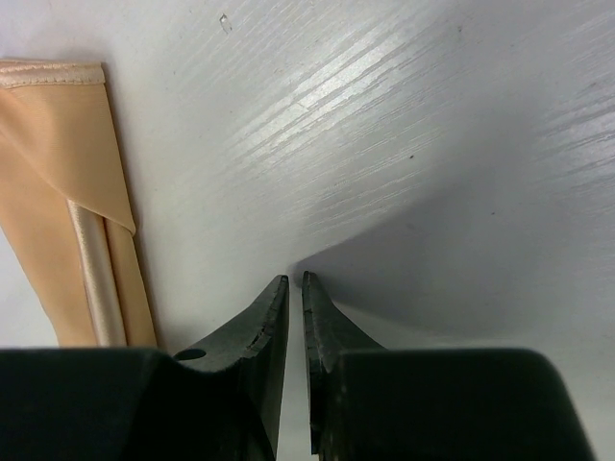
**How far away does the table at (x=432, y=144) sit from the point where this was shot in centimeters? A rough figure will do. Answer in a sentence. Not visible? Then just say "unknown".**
The depth is 11cm.

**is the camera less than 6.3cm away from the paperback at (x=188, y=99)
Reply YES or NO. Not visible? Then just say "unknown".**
unknown

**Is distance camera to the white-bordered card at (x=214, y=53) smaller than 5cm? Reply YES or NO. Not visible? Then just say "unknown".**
unknown

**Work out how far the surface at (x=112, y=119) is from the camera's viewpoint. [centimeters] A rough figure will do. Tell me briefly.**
About 16cm from the camera.

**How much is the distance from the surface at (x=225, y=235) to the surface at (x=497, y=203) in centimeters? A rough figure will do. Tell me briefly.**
Around 10cm.

